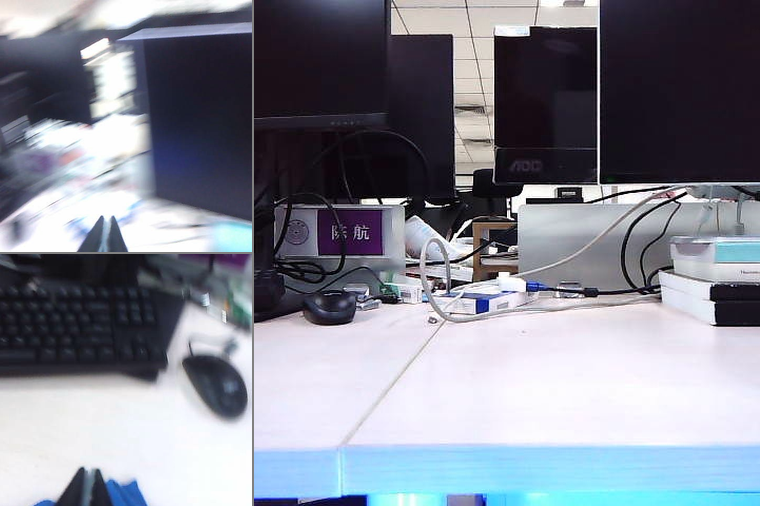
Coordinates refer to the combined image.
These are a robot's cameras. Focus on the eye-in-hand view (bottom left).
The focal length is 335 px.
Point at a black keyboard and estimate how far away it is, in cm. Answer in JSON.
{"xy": [19, 332], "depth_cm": 43.0}
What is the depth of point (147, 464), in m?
0.371
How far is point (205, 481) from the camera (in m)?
0.366
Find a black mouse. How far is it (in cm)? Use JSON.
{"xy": [216, 384], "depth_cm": 42.7}
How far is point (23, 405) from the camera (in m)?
0.404
